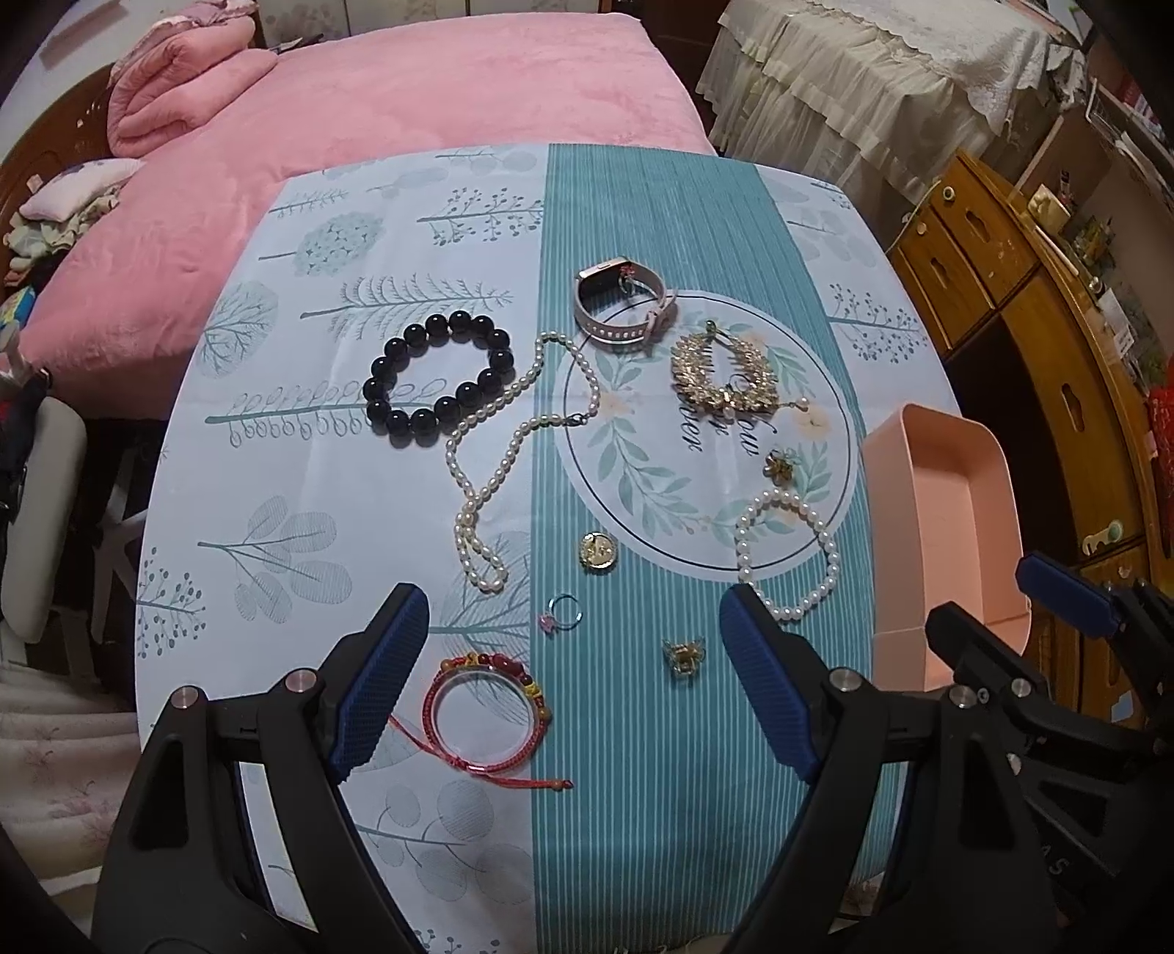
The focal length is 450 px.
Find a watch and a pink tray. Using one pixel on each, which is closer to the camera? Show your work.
Watch: pixel (617, 273), depth ≈ 29.2 cm
Pink tray: pixel (935, 472), depth ≈ 26.5 cm
Comparison: 26.5 < 29.2
Closer to the camera: pink tray
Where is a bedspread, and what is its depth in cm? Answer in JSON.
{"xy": [613, 97], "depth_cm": 69.2}
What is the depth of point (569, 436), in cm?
25.7
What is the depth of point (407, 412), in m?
0.257
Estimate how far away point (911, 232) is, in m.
0.760
